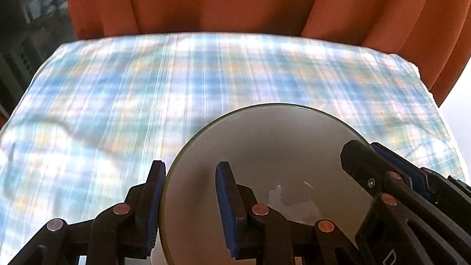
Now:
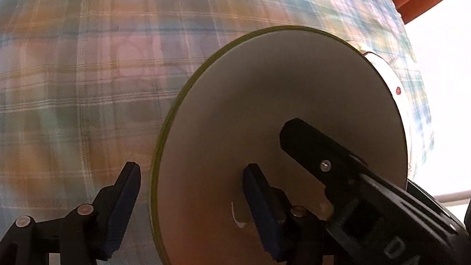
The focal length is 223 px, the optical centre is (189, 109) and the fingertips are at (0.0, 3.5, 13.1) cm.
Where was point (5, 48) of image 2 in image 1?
[97, 159]
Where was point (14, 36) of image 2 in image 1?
[103, 153]
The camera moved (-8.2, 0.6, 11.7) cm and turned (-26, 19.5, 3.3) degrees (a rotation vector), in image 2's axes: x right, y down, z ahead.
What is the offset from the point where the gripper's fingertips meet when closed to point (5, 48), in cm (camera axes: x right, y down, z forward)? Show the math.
Match in image 1: (97, 159)
Lens distortion: too large to triangulate
Estimated depth ≈ 13.6 cm
Right of the camera ≈ -15.7 cm
Down from the camera ≈ -5.1 cm
From the fingertips = (right, down, depth) - fingertips = (-15.7, -5.1, 13.6) - (0.0, 3.5, 13.1) = (-15.7, -8.6, 0.5) cm
Is that point where the fingertips would close? no
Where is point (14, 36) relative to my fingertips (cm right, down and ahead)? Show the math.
Match in image 1: (103, 153)
Lens distortion: too large to triangulate
Estimated depth ≈ 14.1 cm
Right of the camera ≈ -15.2 cm
Down from the camera ≈ -6.3 cm
From the fingertips = (right, down, depth) - fingertips = (-15.2, -6.3, 14.1) - (0.0, 3.5, 13.1) = (-15.2, -9.8, 1.0) cm
Is that point where the fingertips would close? no
